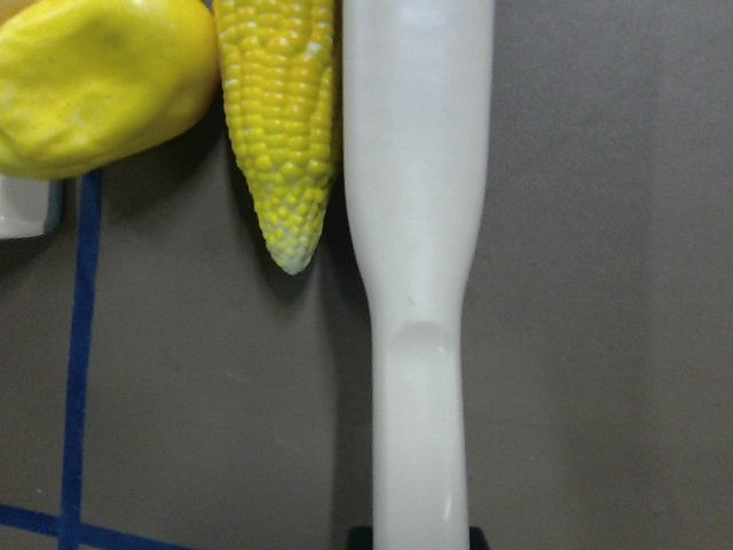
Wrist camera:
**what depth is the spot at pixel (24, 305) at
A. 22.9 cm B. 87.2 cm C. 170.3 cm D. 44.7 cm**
A. 22.9 cm

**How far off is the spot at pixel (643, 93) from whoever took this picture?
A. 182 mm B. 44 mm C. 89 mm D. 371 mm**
A. 182 mm

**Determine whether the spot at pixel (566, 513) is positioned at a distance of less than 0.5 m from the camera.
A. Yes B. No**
A. Yes

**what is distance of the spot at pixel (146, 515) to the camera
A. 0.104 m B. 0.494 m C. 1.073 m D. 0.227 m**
D. 0.227 m

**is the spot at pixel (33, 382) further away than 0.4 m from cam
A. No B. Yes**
A. No

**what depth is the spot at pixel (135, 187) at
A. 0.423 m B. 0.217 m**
B. 0.217 m

